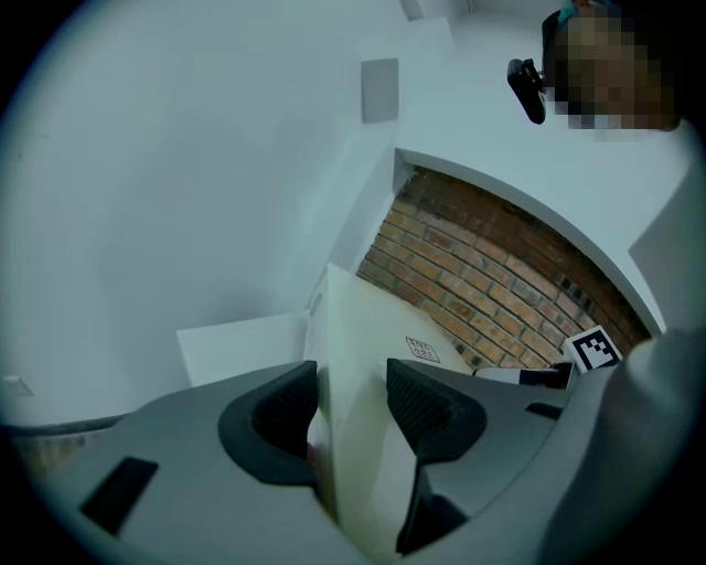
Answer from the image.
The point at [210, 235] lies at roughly fourteen inches from the camera.
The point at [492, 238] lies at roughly nineteen inches from the camera.
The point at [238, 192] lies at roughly fourteen inches from the camera.
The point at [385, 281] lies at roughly twenty-seven inches from the camera.
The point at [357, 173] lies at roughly twenty inches from the camera.
